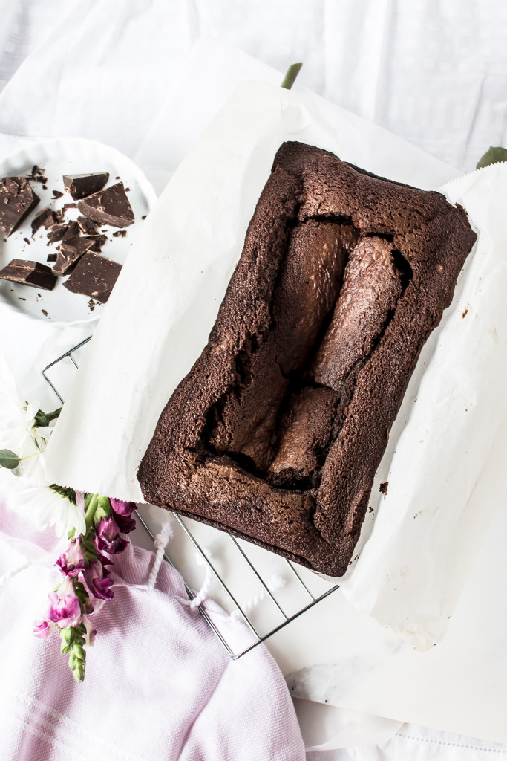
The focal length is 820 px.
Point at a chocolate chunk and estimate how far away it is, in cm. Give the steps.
Pixel: (93, 277)
Endpoints: (65, 287), (121, 266)
Apparent size = √((121 - 65)² + (287 - 266)²) = 60 px
Real size ≈ 3.8 cm
Depth = focal length · real size / apparent size = 820 · 3.8 / 60 = 51.9 cm
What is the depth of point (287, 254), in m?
0.409
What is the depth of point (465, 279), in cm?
40.9
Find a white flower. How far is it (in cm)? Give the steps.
Pixel: (51, 509)
Endpoints: (12, 500), (84, 519)
Apparent size = √((84 - 12)² + (519 - 500)²) = 74 px
Real size ≈ 4.0 cm
Depth = focal length · real size / apparent size = 820 · 4.0 / 74 = 44.3 cm
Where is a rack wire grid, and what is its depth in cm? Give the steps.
Pixel: (231, 562)
Endpoints: (46, 366), (286, 624)
Apparent size = √((286 - 46)² + (624 - 366)²) = 352 px
Real size ≈ 22.6 cm
Depth = focal length · real size / apparent size = 820 · 22.6 / 352 = 52.6 cm
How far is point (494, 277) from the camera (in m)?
0.404
